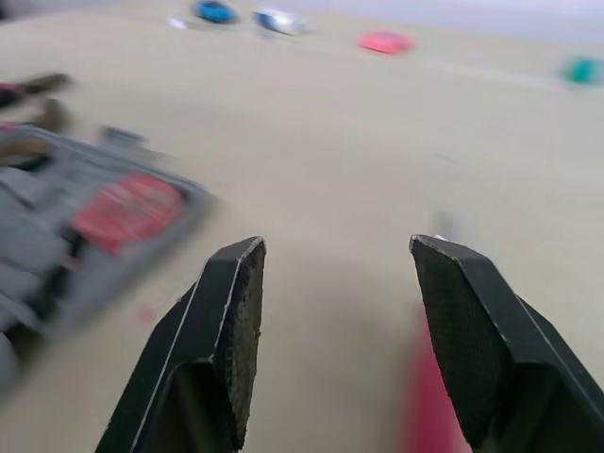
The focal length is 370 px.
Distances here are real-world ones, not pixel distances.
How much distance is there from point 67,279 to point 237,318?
0.175 metres

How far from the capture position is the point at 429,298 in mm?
88

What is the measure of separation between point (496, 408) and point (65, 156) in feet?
1.055

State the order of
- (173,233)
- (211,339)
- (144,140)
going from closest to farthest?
(211,339) < (173,233) < (144,140)

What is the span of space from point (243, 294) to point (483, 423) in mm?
49

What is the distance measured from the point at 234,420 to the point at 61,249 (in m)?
0.197

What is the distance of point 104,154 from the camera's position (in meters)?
0.282

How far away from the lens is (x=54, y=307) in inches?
7.34

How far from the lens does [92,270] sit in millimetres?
205

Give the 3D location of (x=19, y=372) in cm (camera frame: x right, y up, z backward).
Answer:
(-12.7, -6.5, -16.7)

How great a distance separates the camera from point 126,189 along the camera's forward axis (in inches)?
9.67

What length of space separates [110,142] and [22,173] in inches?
2.87

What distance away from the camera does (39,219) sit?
234 mm

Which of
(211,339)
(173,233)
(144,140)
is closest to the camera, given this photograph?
(211,339)

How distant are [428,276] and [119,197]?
214mm

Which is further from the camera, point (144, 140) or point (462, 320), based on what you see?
point (144, 140)

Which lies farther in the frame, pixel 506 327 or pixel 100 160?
pixel 100 160

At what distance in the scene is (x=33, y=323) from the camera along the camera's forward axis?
0.585 feet

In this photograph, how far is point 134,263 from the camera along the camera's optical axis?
0.212 m

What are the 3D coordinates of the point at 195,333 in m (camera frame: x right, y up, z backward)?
(-0.018, -0.017, -0.061)

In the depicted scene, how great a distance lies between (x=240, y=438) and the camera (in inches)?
2.64

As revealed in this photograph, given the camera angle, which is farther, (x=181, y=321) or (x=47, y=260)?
(x=47, y=260)

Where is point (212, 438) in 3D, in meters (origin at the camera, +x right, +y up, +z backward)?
(-0.015, -0.036, -0.064)
